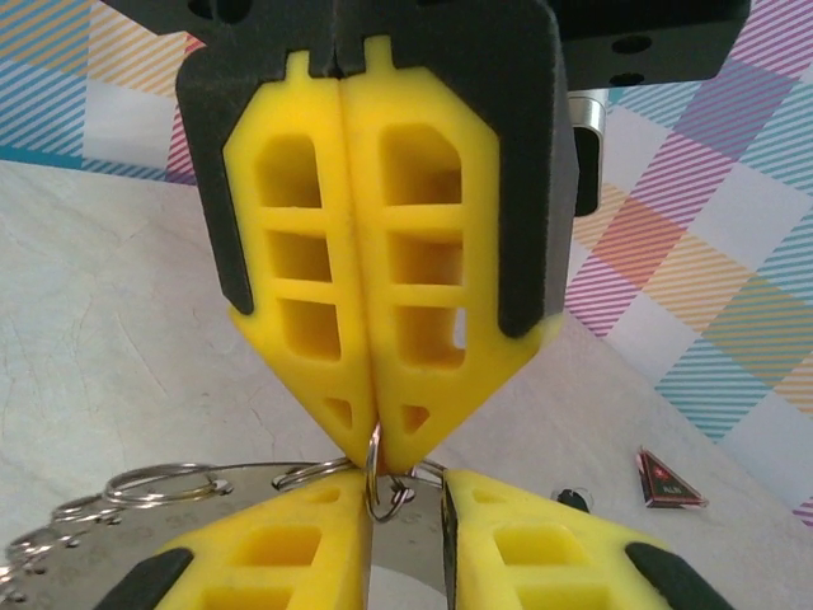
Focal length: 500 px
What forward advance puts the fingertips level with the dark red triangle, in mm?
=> 245 millimeters
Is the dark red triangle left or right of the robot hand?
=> right
